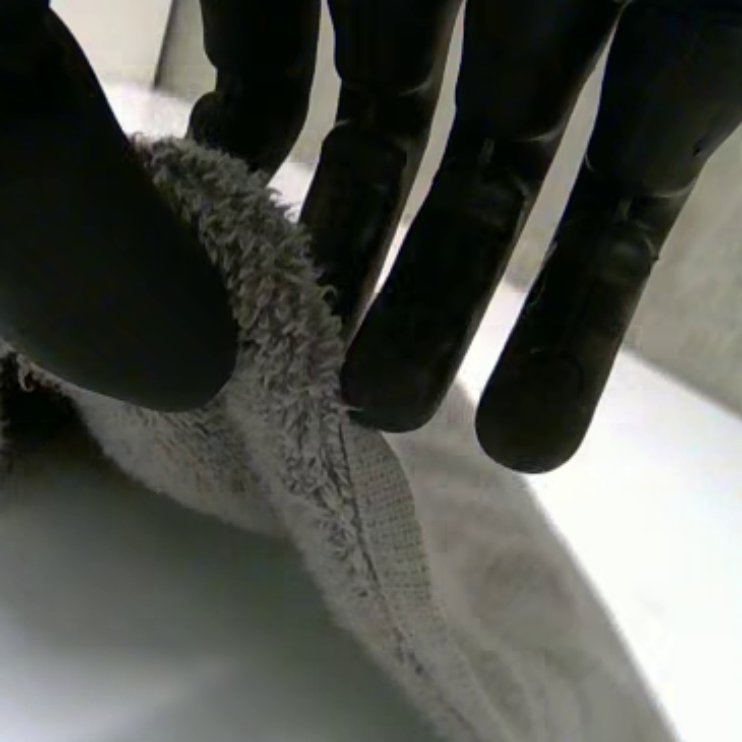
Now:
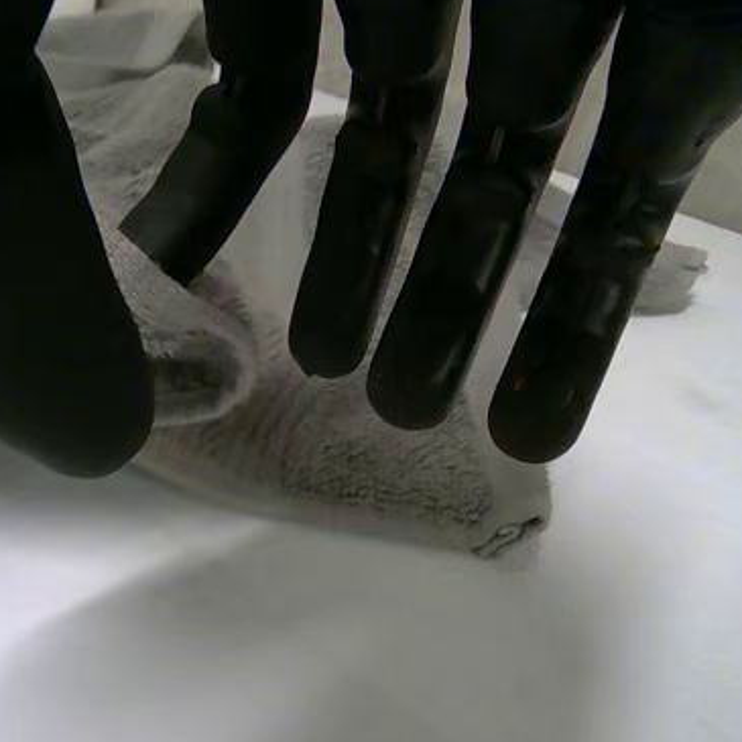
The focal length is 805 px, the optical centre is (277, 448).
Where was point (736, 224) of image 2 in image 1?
[713, 393]
